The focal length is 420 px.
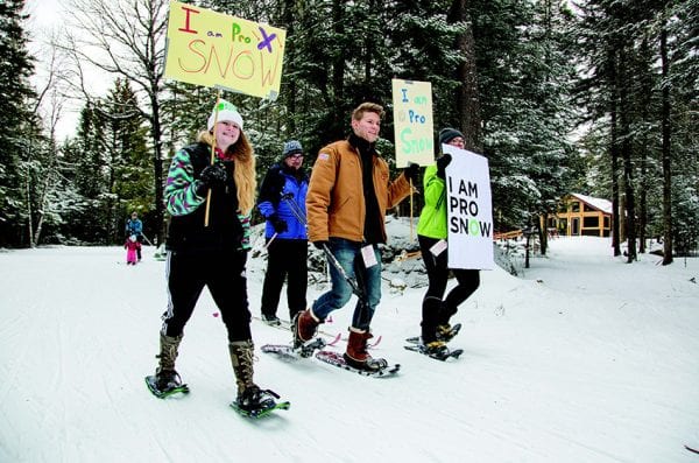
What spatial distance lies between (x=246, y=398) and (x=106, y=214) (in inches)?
1713

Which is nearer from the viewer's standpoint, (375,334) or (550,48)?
(375,334)

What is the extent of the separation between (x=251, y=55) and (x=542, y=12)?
24675mm

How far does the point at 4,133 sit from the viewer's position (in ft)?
71.5

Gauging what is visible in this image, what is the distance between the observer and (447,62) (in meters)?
8.94

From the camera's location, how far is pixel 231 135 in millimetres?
2975

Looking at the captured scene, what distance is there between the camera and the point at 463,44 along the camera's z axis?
9.31 m

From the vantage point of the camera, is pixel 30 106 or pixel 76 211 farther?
pixel 76 211

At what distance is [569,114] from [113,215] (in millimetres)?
39512

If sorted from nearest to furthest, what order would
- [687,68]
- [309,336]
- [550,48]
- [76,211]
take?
[309,336], [687,68], [550,48], [76,211]

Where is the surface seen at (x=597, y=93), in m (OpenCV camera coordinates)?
(13.00, -7.22, 21.88)

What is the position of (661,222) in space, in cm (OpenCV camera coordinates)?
(2515, -75, 3362)

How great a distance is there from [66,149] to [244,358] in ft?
156

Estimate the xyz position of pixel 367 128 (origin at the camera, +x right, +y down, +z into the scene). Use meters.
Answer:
(0.15, -0.88, 3.56)

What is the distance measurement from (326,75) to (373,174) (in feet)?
21.1

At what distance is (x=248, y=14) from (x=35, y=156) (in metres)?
23.2

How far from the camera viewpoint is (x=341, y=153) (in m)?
3.52

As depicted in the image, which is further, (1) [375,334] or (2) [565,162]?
(2) [565,162]

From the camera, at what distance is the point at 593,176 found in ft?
97.8

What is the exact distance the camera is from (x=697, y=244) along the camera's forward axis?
25.8m

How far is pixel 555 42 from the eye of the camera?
1948 cm

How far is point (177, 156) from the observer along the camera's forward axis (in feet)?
8.99

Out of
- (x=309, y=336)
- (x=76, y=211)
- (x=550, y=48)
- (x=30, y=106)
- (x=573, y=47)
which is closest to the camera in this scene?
(x=309, y=336)
